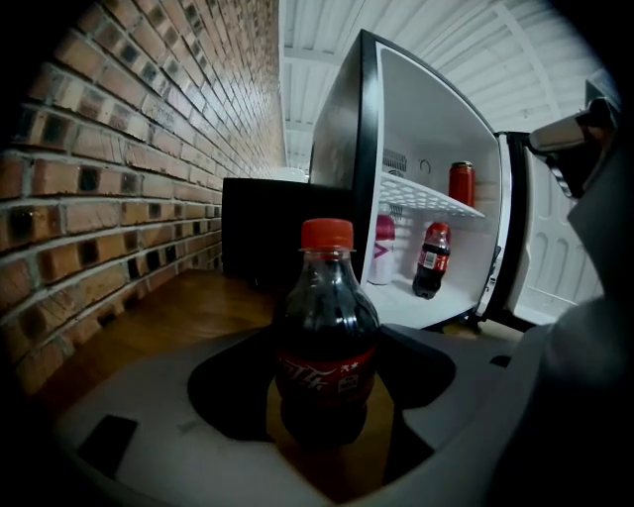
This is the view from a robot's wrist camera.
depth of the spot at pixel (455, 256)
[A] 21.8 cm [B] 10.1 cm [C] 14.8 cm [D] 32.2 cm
D
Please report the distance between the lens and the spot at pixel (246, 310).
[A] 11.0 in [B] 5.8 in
A
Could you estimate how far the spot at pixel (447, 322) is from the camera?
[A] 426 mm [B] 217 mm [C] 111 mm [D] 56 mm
B
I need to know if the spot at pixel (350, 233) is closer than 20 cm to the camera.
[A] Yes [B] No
A
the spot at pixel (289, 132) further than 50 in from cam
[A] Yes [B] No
A
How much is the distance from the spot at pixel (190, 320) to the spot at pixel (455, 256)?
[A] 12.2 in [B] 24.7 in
B
